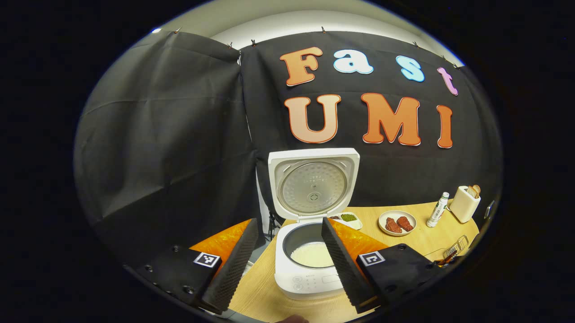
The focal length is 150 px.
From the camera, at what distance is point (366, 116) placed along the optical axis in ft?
2.007

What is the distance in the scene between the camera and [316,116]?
2.441 feet

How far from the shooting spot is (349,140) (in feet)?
2.278

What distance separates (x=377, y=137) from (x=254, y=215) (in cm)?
102.0

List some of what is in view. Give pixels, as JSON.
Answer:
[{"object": "white rice cooker", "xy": [310, 278]}]

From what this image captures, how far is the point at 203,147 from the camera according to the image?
0.596m

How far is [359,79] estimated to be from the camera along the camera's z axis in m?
0.569

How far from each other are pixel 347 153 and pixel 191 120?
2.069 ft

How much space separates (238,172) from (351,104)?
785mm

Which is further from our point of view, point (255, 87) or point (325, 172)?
point (255, 87)

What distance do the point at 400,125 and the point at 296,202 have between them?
651 millimetres

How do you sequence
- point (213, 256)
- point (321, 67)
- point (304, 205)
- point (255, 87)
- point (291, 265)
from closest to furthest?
point (213, 256), point (291, 265), point (304, 205), point (321, 67), point (255, 87)

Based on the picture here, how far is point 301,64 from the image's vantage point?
0.684m

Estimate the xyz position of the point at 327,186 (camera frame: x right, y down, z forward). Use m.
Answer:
(0.113, 0.076, 0.382)

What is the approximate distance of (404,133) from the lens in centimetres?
53.2

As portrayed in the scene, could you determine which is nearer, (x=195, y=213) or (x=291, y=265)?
(x=291, y=265)

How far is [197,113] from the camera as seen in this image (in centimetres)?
54.4

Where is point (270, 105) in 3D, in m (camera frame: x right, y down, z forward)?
(-0.103, -0.429, 0.868)
